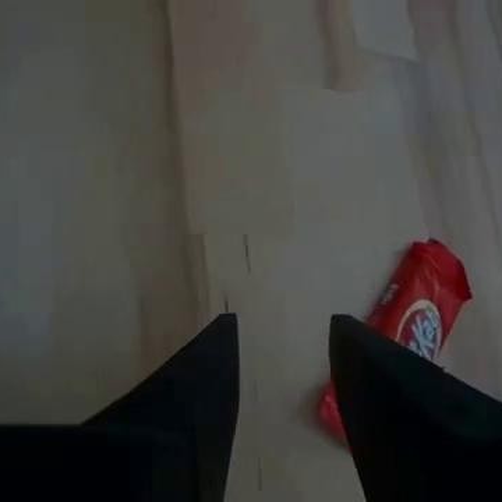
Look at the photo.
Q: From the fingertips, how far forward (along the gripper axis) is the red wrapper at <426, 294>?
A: 6.7 cm
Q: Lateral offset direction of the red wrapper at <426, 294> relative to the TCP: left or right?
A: right
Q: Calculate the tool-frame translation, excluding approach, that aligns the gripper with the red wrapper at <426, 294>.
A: right 6.1 cm, then down 2.2 cm
